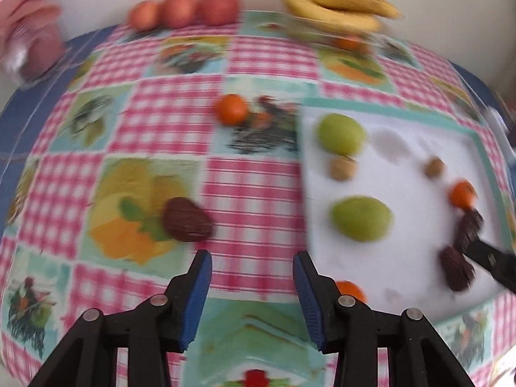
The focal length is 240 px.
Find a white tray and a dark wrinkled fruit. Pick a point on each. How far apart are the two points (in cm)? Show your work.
White tray: at (397, 270), depth ≈ 17.8 cm
Dark wrinkled fruit: at (185, 220), depth ≈ 17.6 cm
Gap across the image ≈ 19.4 cm
Depth gap = 17.8 - 17.6 = 0.2 cm
Distance = sqrt(gap across the image^2 + depth gap^2) = sqrt(19.4^2 + 0.2^2) = 19.4 cm
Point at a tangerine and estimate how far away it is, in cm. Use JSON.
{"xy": [231, 108], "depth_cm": 22.2}
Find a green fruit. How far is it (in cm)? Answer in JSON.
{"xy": [363, 218], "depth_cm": 16.3}
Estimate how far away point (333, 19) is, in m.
0.258
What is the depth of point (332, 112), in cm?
23.6
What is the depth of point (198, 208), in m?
0.183
